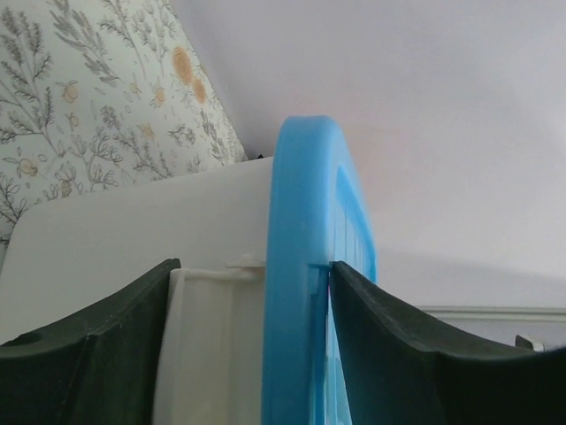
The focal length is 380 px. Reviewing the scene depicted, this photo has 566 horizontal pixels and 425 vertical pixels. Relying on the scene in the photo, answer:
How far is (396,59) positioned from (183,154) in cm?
27.4

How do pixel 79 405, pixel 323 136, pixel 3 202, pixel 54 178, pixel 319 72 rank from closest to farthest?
pixel 79 405, pixel 323 136, pixel 3 202, pixel 54 178, pixel 319 72

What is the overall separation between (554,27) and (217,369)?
0.483 meters

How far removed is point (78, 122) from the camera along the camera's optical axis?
10.53 inches

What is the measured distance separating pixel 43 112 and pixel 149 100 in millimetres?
124

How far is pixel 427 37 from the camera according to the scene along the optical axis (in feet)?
1.421

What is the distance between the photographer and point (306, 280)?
12.2 cm

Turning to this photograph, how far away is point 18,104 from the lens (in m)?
0.223

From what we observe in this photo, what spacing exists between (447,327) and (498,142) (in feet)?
1.795

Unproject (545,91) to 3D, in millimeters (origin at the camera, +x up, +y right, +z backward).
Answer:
(145, 315, -473)

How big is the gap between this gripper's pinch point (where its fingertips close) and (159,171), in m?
0.247

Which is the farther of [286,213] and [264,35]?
[264,35]

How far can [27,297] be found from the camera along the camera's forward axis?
0.190m

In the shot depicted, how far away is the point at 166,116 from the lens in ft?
1.247

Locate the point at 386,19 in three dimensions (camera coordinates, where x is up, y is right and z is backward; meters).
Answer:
(0.210, 0.112, -0.420)

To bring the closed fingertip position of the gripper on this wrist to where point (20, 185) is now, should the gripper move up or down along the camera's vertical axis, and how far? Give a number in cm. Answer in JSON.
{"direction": "up", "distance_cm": 3.7}

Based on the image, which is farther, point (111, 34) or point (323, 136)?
point (111, 34)

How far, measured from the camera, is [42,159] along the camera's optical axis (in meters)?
0.237

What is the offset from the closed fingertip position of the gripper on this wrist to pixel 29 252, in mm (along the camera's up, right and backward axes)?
(-2, -129, -51)

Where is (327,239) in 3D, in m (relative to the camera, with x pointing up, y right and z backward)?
(-0.009, 0.015, -0.133)

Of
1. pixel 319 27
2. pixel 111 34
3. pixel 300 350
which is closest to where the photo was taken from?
pixel 300 350

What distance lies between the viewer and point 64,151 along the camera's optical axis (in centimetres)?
25.4

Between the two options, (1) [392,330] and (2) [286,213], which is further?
(2) [286,213]

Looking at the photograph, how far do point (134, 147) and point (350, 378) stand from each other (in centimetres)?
28.3

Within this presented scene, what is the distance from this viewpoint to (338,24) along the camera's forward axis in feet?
1.412

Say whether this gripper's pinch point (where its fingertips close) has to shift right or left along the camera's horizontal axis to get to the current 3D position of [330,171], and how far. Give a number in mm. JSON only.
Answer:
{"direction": "right", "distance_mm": 29}

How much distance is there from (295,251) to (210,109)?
394mm
